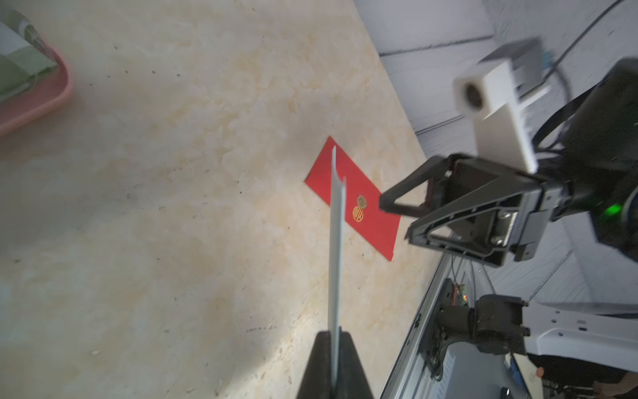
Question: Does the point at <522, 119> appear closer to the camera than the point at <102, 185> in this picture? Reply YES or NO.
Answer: YES

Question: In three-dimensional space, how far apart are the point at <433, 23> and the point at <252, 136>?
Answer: 0.517 metres

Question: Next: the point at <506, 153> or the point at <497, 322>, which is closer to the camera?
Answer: the point at <506, 153>

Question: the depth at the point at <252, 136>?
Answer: 0.296 metres

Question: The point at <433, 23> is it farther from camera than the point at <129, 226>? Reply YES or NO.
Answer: YES

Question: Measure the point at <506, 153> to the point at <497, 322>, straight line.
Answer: 0.329 metres

